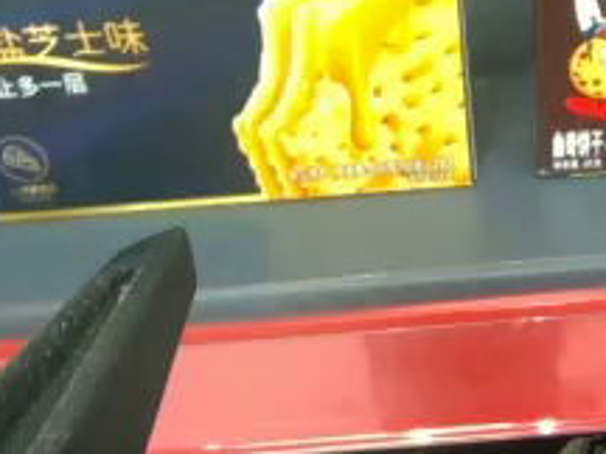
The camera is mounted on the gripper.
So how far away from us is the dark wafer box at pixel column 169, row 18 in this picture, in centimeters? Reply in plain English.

In camera coordinates, the dark wafer box at pixel column 169, row 18 has a depth of 27.9 cm.

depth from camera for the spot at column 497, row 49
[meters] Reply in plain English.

Looking through the camera, the spot at column 497, row 49 is about 0.371 m away.

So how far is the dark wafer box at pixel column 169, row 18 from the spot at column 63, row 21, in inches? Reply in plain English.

The Euclidean distance from the dark wafer box at pixel column 169, row 18 to the spot at column 63, row 21 measures 1.2 in.

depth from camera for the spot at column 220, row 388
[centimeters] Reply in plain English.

The estimated depth of the spot at column 220, row 388 from the camera is 25.6 cm.

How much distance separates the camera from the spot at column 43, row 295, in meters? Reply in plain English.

The range from the camera to the spot at column 43, row 295 is 0.274 m.

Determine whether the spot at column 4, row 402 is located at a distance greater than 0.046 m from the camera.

Yes.

